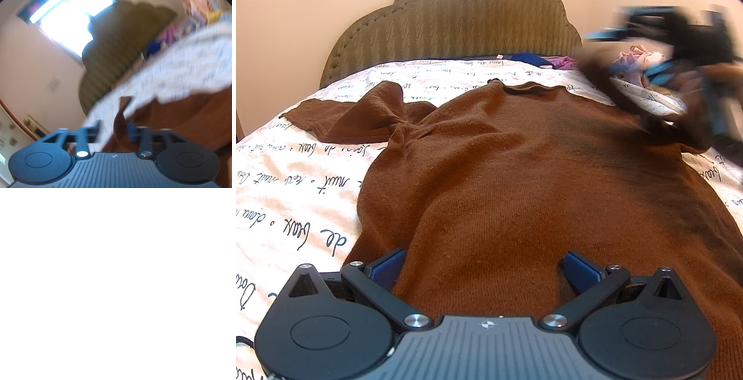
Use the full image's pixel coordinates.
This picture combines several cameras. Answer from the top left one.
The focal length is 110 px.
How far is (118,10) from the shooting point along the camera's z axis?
1029mm

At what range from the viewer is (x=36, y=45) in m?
0.951

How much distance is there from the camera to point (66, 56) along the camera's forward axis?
1.041m

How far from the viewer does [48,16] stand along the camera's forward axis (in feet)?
3.069

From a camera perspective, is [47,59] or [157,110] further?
[47,59]

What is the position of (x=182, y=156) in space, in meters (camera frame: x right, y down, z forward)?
(0.040, 0.035, 0.047)

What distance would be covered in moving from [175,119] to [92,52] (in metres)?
1.058

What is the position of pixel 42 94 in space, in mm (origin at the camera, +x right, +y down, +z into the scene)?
(-811, -31, 1032)

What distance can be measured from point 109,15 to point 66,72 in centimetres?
84.7

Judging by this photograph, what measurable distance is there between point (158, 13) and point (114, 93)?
55.53 inches

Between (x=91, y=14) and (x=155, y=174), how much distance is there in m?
1.523

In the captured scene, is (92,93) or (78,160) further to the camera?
(92,93)

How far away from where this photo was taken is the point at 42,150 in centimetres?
5.2

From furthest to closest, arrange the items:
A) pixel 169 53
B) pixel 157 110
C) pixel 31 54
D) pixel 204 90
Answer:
pixel 31 54, pixel 169 53, pixel 157 110, pixel 204 90

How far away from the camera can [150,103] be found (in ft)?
0.996

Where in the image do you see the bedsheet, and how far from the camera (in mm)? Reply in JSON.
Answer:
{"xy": [181, 69], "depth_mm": 284}

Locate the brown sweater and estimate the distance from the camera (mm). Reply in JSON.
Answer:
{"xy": [188, 120], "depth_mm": 170}

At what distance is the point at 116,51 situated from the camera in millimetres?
1093

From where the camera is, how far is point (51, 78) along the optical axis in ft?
3.402
